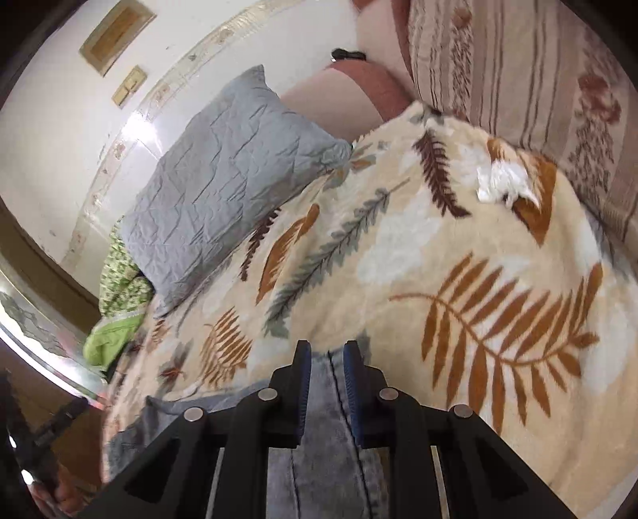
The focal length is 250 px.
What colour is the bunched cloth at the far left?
Bright green
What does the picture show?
A black two-jawed gripper is over a grey-blue denim-like cloth on a cream leaf-print blanket, with a quilted pillow and cushions behind.
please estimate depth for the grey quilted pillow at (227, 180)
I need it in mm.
457
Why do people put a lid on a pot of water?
A lid traps heat, so the water boils faster.
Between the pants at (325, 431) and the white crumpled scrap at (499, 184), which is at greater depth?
white crumpled scrap
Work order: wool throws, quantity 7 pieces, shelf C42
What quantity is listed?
7 pieces
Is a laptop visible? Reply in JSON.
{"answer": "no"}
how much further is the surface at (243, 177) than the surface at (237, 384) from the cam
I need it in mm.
185
